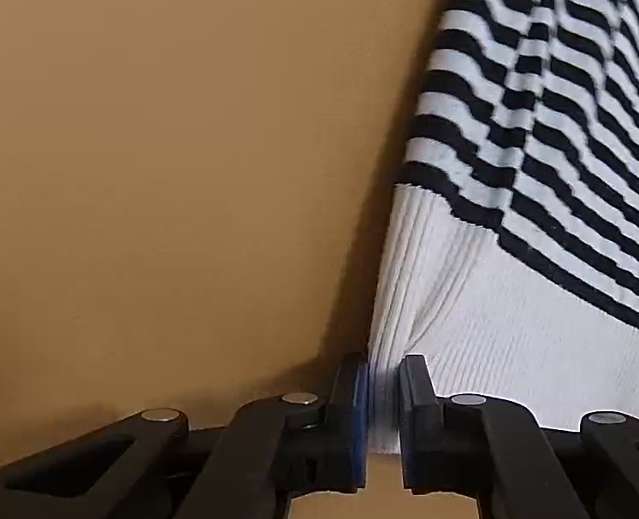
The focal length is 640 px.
- camera depth of pixel 361,45 (centimeters): 17.2
- viewer distance to pixel 22,343 (centimeters): 13.0
- depth reading for pixel 316,196 (centimeters): 17.3
- pixel 316,196 / pixel 361,45 distance (centimeters): 4.5
- pixel 170,286 distance from pixel 270,56 (centimeters): 6.3
- point-to-point distance pixel 350,19–pixel 441,156 (centimeters): 4.6
